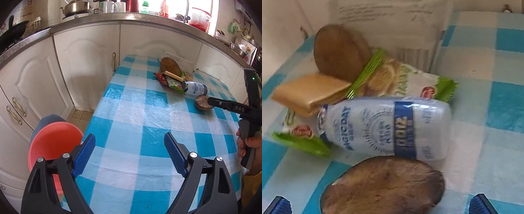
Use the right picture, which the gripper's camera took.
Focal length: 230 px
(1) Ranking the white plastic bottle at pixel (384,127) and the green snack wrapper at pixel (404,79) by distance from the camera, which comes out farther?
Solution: The green snack wrapper.
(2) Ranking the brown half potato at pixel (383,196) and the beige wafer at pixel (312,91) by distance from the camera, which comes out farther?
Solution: The beige wafer.
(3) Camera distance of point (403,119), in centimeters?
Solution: About 13.9 centimeters.
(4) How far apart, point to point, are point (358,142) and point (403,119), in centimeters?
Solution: About 3.6 centimeters.
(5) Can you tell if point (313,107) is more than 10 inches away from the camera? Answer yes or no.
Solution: No.
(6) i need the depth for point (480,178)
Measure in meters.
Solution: About 0.141 meters.
